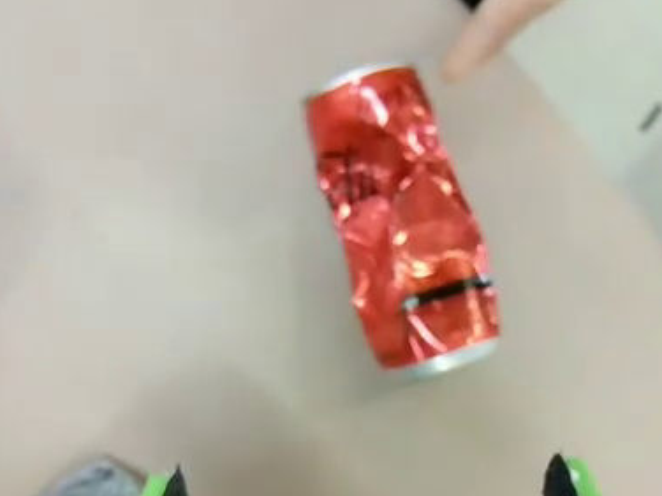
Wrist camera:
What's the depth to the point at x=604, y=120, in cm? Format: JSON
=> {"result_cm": 126.7}
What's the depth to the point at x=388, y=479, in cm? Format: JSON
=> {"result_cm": 28.4}
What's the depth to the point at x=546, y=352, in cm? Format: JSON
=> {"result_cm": 29.5}
